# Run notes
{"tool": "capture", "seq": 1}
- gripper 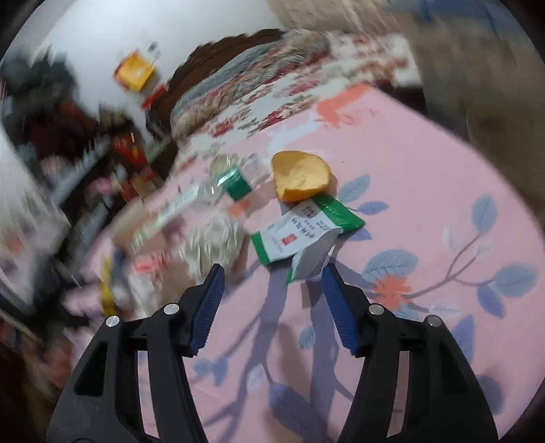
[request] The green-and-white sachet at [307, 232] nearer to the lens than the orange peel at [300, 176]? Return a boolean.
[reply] true
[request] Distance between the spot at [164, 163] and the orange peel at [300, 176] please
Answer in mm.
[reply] approx. 1993mm
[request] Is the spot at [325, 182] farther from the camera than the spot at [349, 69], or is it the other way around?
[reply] the spot at [349, 69]
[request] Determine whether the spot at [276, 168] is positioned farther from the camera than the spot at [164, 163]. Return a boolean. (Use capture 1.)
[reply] false
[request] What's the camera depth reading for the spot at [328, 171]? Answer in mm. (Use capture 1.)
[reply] approx. 216mm
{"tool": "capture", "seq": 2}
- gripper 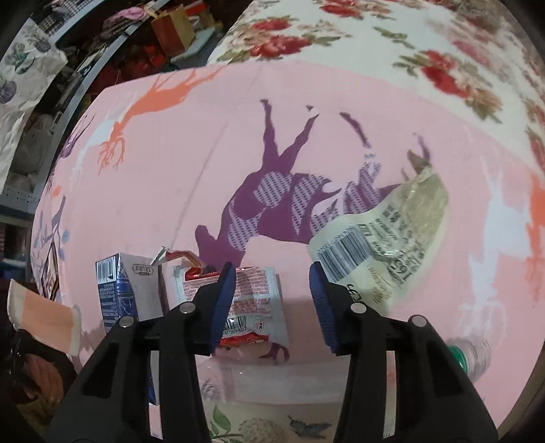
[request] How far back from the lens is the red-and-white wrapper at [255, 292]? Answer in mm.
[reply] approx. 149mm
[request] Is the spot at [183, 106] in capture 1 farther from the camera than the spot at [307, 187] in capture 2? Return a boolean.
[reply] true
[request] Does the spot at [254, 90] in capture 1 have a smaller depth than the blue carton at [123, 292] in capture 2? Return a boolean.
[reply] false
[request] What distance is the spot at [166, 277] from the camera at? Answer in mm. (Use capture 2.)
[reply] approx. 168mm
